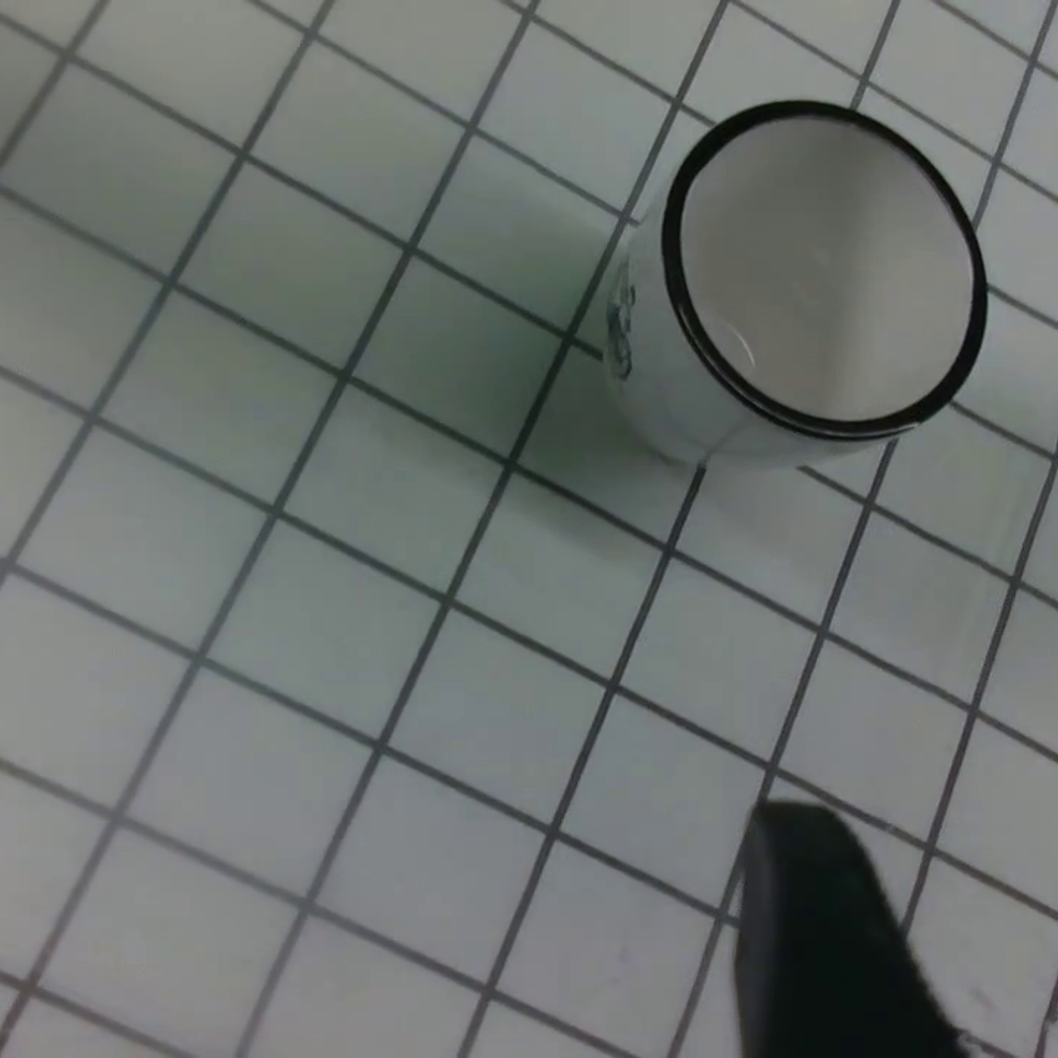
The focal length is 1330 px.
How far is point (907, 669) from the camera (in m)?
0.36
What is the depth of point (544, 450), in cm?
34.5
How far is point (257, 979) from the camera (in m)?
0.30
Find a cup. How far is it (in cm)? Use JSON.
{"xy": [800, 284], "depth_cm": 32.8}
